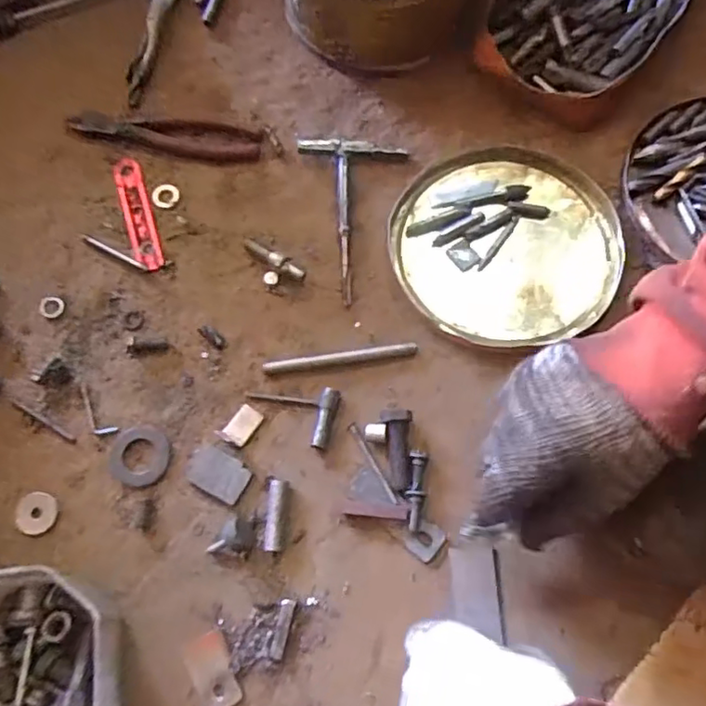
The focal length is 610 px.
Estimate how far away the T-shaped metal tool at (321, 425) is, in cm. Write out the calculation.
Edge pixels: (249, 393), (325, 450)
Real span parallel to the image plane ≈ 7.5 cm
Span in the image = √((325 − 249)² + (450 − 393)²) = 95 px
Depth = focal length × real span ÷ span in the image = 610 × 7.5 ÷ 95 = 48.2 cm
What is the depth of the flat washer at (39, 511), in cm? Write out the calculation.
Edge pixels: (36, 491), (36, 537)
Real span parallel to the image plane ≈ 3.4 cm
Span in the image = 537 − 491 = 46 px
Depth = focal length × real span ÷ span in the image = 610 × 3.4 ÷ 46 = 45.1 cm
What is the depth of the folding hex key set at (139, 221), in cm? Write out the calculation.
Edge pixels: (124, 158), (151, 271)
Real span parallel to the image plane ≈ 10.3 cm
Span in the image = √((151 − 124)² + (271 − 158)²) = 116 px
Depth = focal length × real span ÷ span in the image = 610 × 10.3 ÷ 116 = 54.2 cm
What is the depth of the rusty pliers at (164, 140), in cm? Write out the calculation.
Edge pixels: (66, 119), (261, 150)
Real span parallel to the image plane ≈ 17.9 cm
Span in the image = √((261 − 66)² + (150 − 119)²) = 197 px
Depth = focal length × real span ÷ span in the image = 610 × 17.9 ÷ 197 = 55.4 cm
